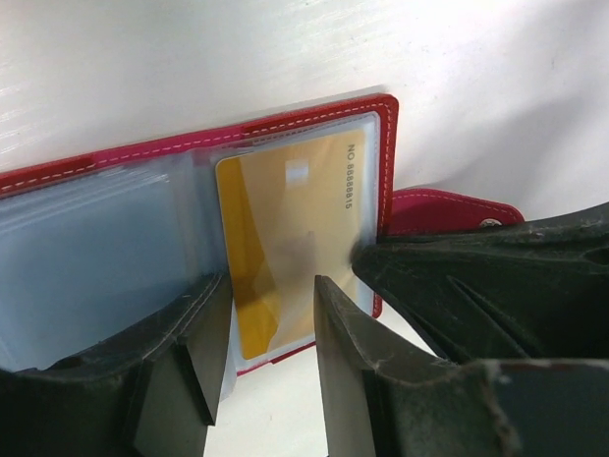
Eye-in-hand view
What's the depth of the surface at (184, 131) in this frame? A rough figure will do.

124mm

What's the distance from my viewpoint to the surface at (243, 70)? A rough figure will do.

125mm

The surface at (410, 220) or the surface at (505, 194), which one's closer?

The surface at (410, 220)

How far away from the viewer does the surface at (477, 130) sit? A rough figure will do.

185mm

